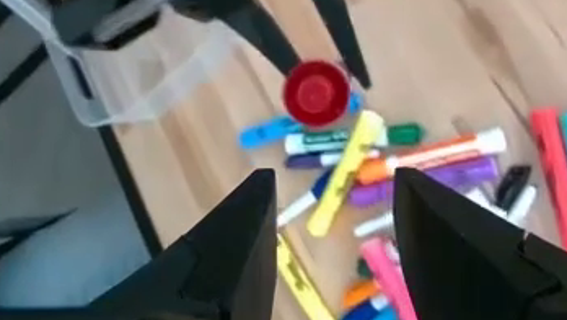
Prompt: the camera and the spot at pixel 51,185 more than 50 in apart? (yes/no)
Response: Yes.

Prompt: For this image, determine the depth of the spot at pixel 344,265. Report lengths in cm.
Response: 46.8

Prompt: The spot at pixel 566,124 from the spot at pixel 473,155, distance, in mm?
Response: 68

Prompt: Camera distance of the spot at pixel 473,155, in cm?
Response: 39.9

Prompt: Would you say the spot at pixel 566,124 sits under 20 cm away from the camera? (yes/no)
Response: No.

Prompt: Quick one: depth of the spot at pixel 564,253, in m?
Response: 0.070

